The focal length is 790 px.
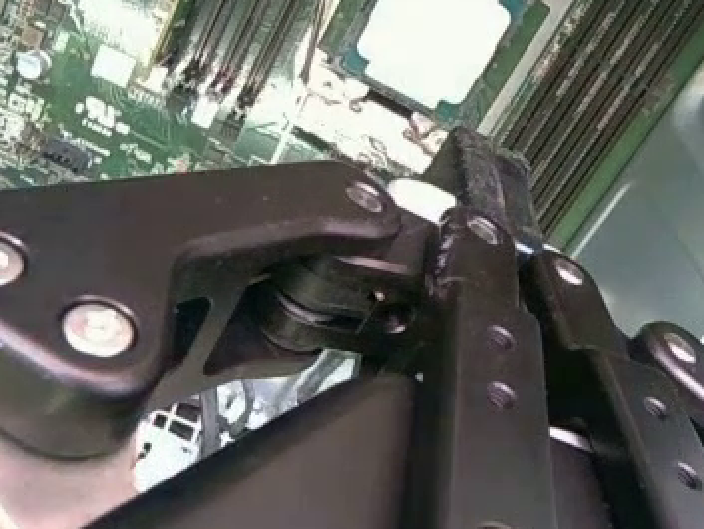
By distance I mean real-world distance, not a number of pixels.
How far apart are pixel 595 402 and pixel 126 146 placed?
0.25m

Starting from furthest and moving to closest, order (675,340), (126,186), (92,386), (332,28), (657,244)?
(332,28) → (657,244) → (675,340) → (126,186) → (92,386)

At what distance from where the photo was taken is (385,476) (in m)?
0.07

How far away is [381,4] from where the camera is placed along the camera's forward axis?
26.7 cm

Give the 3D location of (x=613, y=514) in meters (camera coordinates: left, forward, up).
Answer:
(-0.028, 0.083, -0.027)

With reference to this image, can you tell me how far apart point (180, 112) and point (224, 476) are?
0.758 ft

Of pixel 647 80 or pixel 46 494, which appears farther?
pixel 647 80

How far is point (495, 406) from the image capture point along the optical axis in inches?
3.14

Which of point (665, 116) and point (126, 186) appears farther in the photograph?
point (665, 116)

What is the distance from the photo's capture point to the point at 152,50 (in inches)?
10.63

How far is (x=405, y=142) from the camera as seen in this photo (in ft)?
0.96

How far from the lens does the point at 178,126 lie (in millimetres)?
304

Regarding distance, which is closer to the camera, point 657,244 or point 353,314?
point 353,314

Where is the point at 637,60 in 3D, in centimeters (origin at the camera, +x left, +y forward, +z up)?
(-10.3, 27.5, 7.4)

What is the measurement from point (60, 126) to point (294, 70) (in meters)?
0.09

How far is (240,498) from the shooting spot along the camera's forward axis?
0.07 m

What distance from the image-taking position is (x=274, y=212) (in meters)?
0.10

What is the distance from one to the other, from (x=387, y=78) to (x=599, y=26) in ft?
0.25

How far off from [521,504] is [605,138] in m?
0.25

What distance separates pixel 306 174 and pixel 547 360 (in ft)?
0.14

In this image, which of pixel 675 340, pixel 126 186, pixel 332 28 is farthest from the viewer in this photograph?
pixel 332 28

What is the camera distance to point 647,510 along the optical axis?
7.8cm

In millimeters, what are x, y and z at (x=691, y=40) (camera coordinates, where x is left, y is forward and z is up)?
(-122, 271, 81)
